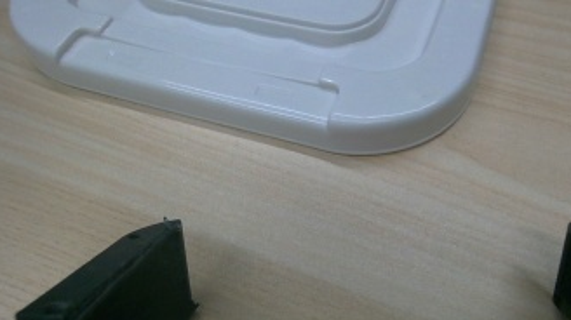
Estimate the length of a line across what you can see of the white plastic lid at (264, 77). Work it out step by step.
Actual size ≈ 14.0 cm
Opposite edges: (53, 77), (474, 77)
Size in pixels = 474 − 53 = 421 px
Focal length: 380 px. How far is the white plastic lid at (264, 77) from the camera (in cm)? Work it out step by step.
Depth = focal length × actual size ÷ size in pixels = 380 × 14.0 ÷ 421 = 12.6 cm
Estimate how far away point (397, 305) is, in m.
0.096
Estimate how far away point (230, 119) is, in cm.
11.9
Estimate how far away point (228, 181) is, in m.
0.113
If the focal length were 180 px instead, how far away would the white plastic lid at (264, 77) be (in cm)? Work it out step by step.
Depth = focal length × actual size ÷ size in pixels = 180 × 14.0 ÷ 421 = 6.0 cm
